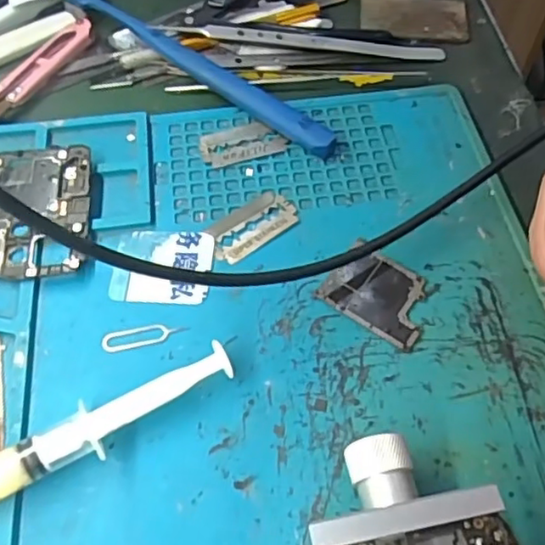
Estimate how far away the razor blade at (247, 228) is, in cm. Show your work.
Edge pixels: (215, 256), (294, 205)
True span ≈ 4.1 cm
Apparent span = √((294 - 215)² + (256 - 205)²) = 94 px
Focal length ≈ 620 px
Distance = focal length × true span / apparent span = 620 × 4.1 / 94 = 27.0 cm
